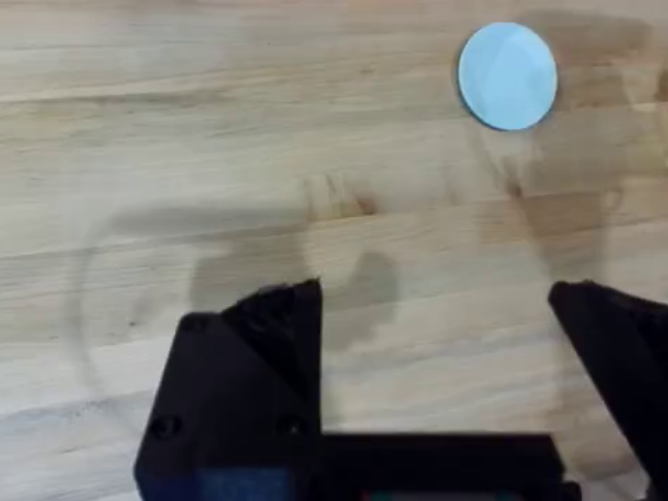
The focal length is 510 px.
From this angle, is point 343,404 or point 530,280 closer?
point 343,404

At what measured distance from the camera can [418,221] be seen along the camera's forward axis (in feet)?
1.740

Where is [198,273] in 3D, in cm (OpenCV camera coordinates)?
(-13.0, 2.2, 48.0)

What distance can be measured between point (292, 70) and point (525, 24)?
0.868 ft

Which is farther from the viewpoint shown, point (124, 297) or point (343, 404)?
point (343, 404)

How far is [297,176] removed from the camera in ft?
1.649

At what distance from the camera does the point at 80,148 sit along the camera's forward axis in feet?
1.506

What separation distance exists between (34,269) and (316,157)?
281 millimetres

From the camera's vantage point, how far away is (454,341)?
537mm

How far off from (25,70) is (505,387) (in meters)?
0.565

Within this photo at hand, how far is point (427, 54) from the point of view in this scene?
535mm

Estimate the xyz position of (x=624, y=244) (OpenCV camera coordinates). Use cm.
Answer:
(33.0, -0.7, 58.4)

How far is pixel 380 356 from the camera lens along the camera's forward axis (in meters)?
0.519

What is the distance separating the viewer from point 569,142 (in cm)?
57.1

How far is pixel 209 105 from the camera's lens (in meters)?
0.485

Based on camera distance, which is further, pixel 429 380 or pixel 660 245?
pixel 660 245

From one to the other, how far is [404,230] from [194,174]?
0.713ft

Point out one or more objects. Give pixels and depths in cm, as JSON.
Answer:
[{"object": "sky-blue plate", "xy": [508, 74], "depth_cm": 54.9}]
